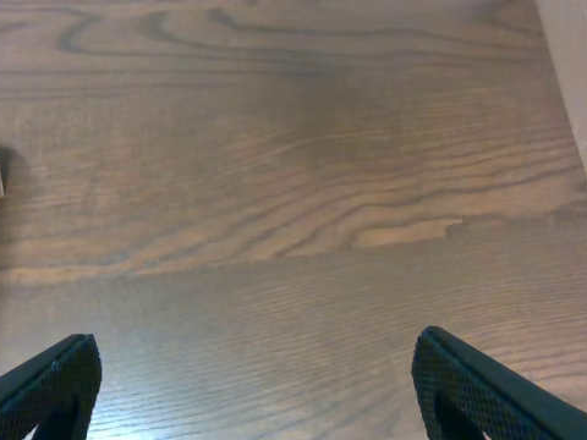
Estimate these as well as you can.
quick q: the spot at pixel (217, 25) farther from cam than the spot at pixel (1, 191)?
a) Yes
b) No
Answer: a
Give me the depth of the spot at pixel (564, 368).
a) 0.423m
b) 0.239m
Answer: a
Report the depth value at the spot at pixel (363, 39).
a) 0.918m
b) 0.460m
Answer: b
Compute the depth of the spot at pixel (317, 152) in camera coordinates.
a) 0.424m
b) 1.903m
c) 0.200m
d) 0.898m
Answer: a
